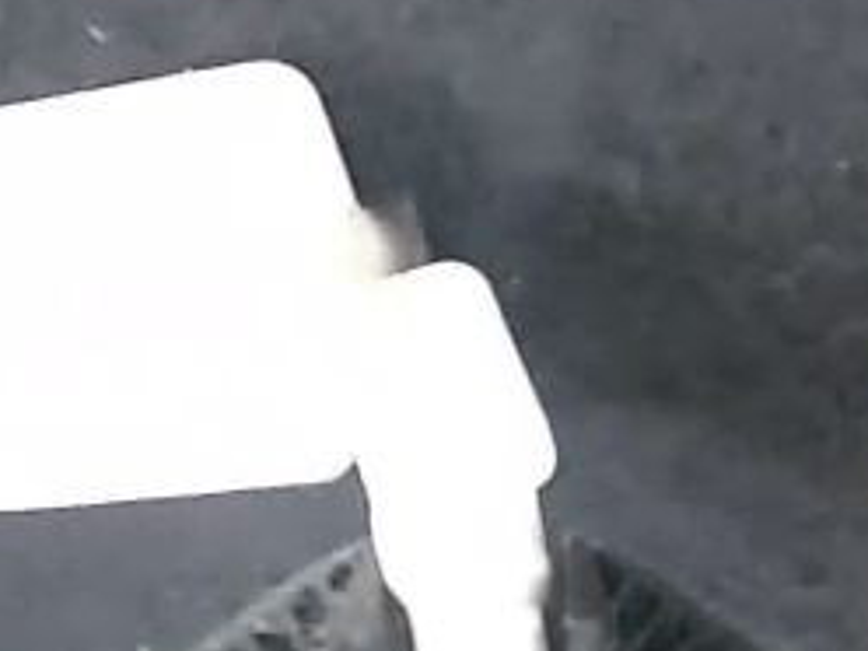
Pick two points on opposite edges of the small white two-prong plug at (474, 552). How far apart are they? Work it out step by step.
True size ≈ 1.3 cm
Opposite edges: (376, 557), (548, 550)
Size in pixels = √((548 − 376)² + (557 − 550)²) = 172 px
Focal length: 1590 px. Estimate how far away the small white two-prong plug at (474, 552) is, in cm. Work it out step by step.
Depth = focal length × true size / size in pixels = 1590 × 1.3 / 172 = 12.0 cm
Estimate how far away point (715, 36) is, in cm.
12.0
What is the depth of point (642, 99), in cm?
12.4
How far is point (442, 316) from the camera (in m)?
0.12
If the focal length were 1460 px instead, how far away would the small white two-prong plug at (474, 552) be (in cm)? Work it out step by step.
Depth = focal length × true size / size in pixels = 1460 × 1.3 / 172 = 11.0 cm
